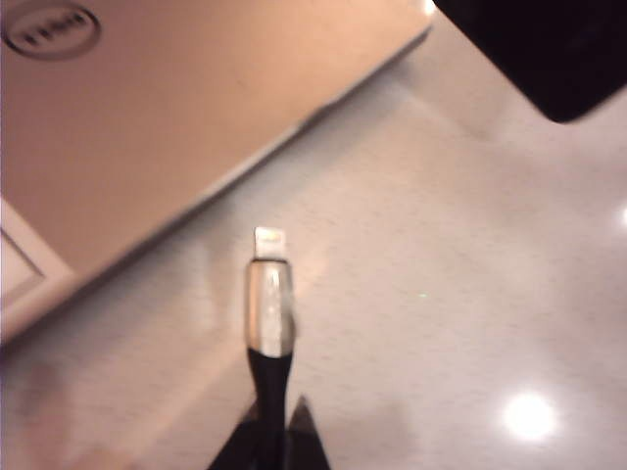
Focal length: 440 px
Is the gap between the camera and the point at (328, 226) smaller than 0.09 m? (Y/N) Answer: N
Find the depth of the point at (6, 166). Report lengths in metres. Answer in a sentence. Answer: I'd estimate 0.165 m.
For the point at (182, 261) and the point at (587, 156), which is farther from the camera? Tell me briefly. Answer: The point at (587, 156), I'd say.
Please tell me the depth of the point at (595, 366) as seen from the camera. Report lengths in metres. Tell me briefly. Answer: 0.192 m or so.
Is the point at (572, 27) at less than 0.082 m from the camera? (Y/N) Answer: N
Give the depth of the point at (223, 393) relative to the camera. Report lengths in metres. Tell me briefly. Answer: About 0.161 m from the camera.
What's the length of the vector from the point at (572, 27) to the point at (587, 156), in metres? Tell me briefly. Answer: 0.105 m
